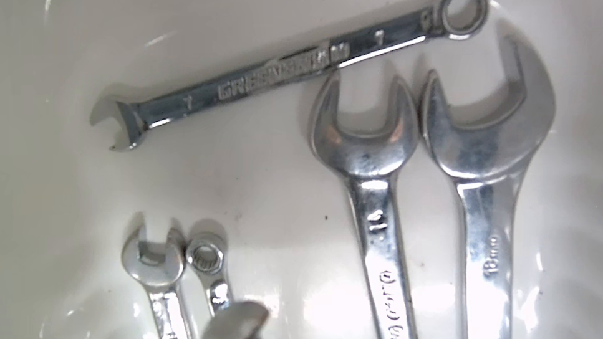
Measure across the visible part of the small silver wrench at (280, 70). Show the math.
Actual size ≈ 10.5 cm
Edges: (120, 122), (488, 3)
Apparent size = √((488 - 120)² + (122 - 3)²) = 387 px
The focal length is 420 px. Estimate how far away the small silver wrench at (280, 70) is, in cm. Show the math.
Distance = focal length · actual size / apparent size = 420 · 10.5 / 387 = 11.4 cm
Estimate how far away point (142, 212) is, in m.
0.133
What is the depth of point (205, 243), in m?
0.133
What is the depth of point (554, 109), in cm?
11.5
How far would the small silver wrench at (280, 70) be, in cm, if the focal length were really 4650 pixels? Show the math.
Distance = focal length · actual size / apparent size = 4650 · 10.5 / 387 = 126.2 cm
